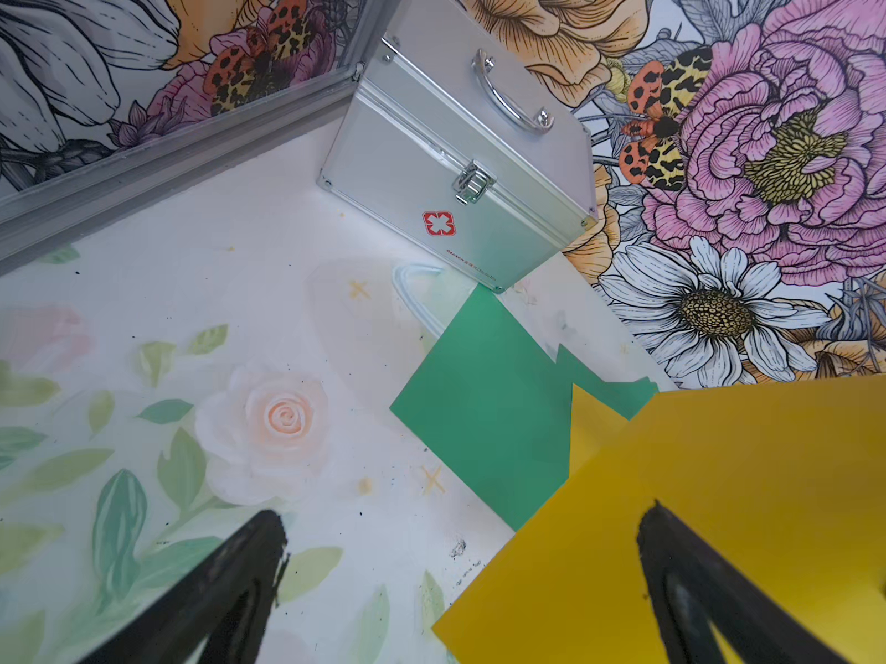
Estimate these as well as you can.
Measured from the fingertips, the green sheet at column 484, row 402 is 31.4 centimetres away.
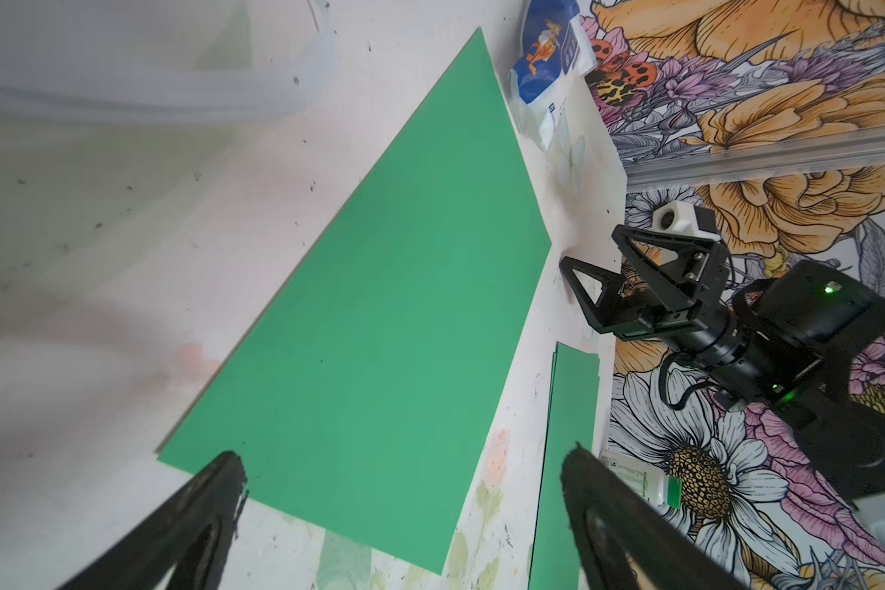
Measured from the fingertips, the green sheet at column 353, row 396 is 7.6 centimetres away.
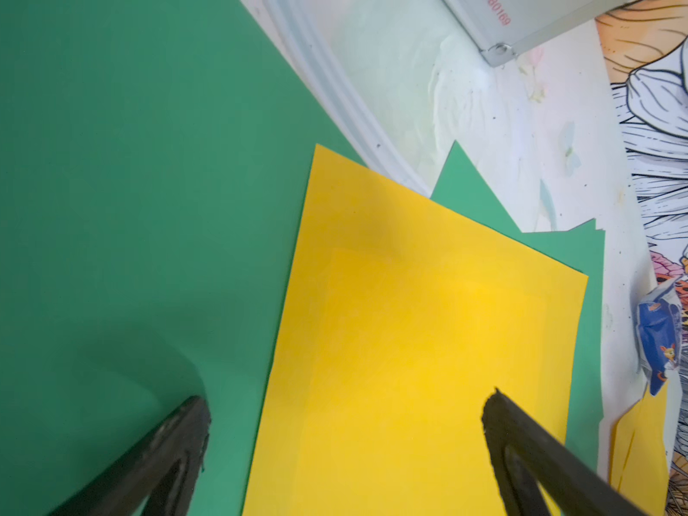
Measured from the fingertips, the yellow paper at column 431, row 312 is 7.8 centimetres away.
